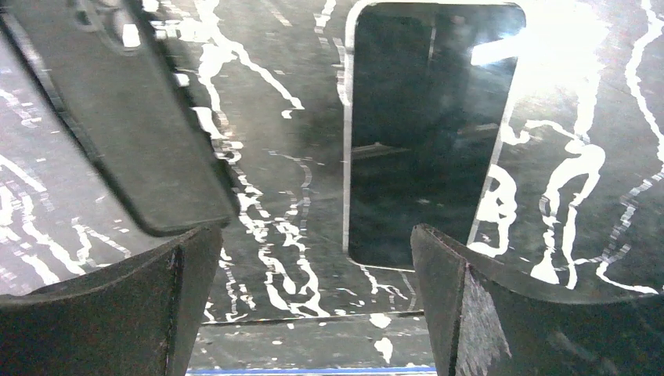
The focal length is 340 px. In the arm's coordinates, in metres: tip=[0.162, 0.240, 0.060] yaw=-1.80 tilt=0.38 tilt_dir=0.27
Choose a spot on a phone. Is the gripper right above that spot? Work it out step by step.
Phone: pixel (84, 42)
Going straight down, the gripper lands at: (333, 178)
Error right in the image ≈ -0.127 m
Error up in the image ≈ 0.069 m
Image right, in the arm's axes = (cos(yaw), sin(yaw)) = (cos(-1.80), sin(-1.80)) = (-0.227, -0.974)
Image up, in the arm's axes = (-sin(yaw), cos(yaw)) = (0.974, -0.227)
Move = error right * image right + error up * image up = -0.127 * (-0.227, -0.974) + 0.069 * (0.974, -0.227) = (0.096, 0.108) m
New position = tip + move = (0.162, 0.240) + (0.096, 0.108) = (0.258, 0.348) m
Distance to move = sqrt(0.096^2 + 0.108^2) = 0.144 m
Lined up (within 0.02 m)? 0.144 >= 0.02, so no
